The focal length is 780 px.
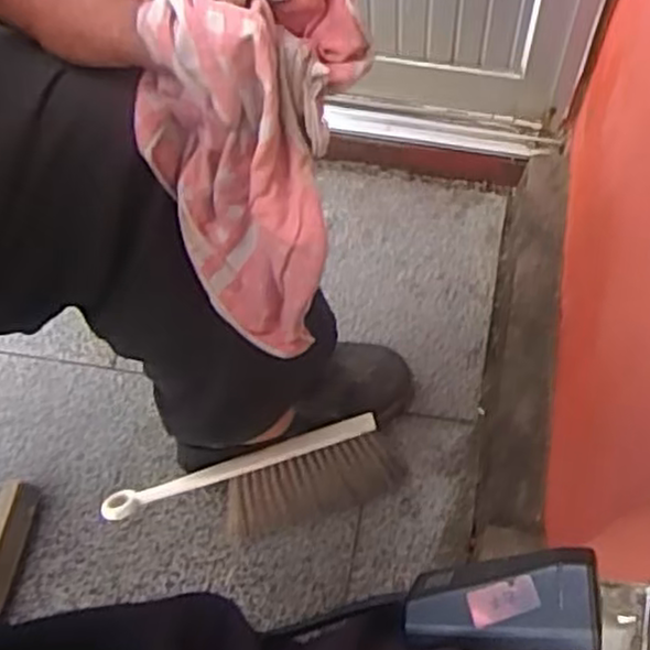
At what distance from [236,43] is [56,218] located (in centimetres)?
19.7

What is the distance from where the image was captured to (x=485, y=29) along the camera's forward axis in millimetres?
827

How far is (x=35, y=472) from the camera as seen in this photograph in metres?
0.878

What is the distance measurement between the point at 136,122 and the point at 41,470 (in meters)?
0.529

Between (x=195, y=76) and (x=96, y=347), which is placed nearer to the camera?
(x=195, y=76)

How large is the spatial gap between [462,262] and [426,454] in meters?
0.241

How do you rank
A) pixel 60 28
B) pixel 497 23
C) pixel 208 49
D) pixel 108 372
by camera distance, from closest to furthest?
pixel 208 49, pixel 60 28, pixel 497 23, pixel 108 372

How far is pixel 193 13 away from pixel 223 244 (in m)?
0.150

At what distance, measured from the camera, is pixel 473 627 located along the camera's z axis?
0.266m

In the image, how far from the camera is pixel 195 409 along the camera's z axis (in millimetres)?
705

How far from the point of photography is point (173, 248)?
54.6cm

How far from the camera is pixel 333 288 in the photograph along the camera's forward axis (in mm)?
934

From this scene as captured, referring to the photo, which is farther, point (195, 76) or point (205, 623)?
point (195, 76)

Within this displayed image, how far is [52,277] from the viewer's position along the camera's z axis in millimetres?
555

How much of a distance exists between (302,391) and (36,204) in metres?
0.343

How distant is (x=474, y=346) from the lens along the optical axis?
885 mm

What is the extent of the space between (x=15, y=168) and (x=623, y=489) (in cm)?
39.9

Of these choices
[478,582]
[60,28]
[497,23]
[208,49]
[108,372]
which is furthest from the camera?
[108,372]

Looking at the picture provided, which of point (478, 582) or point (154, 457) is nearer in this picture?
point (478, 582)

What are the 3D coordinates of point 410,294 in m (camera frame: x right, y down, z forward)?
(0.102, -0.036, 0.917)

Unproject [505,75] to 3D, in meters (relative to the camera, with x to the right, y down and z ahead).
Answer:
(0.201, -0.278, 0.852)

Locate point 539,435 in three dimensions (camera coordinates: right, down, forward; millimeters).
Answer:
(212, 110, 750)

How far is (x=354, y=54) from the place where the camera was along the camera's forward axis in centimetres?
45.5
